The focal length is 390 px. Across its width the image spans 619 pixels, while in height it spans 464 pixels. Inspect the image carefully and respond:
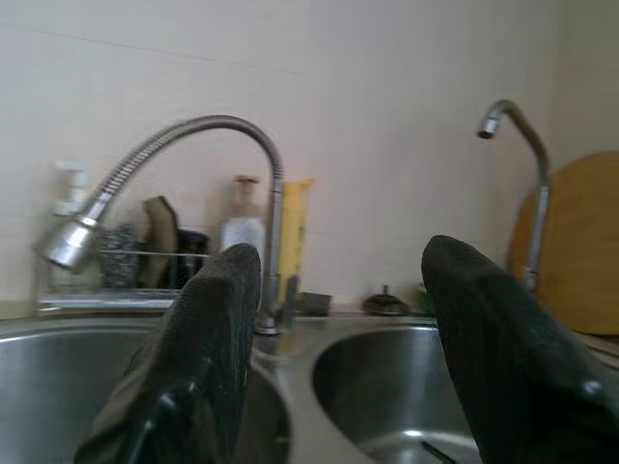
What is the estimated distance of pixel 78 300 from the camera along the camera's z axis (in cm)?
45.3

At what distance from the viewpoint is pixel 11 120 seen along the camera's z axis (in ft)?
1.58

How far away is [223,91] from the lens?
1.814 ft

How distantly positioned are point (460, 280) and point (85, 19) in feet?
1.95

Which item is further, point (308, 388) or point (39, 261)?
point (39, 261)

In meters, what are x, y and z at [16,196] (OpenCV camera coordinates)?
(-0.366, -0.039, 0.487)

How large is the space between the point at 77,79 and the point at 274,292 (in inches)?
14.58

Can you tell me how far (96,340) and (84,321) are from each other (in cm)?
3.0

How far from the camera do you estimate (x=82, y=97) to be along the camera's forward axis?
1.647 feet

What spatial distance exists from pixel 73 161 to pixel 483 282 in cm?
50.5

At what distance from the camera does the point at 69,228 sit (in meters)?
0.29

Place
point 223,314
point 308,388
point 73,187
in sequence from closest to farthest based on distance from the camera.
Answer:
1. point 223,314
2. point 308,388
3. point 73,187

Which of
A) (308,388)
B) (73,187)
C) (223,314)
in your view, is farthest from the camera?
(73,187)

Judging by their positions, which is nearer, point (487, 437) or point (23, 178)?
point (487, 437)

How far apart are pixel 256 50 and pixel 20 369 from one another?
1.589 feet

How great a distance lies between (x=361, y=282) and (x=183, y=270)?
284 mm

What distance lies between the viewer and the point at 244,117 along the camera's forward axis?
22.10 inches

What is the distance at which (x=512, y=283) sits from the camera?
0.07 m

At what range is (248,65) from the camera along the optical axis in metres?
0.56

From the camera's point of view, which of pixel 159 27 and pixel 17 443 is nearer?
pixel 17 443

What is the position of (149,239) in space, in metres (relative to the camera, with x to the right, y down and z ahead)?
(-0.199, 0.014, 0.484)

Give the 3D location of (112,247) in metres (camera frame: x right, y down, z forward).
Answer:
(-0.236, 0.024, 0.465)

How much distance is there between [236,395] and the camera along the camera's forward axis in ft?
0.23
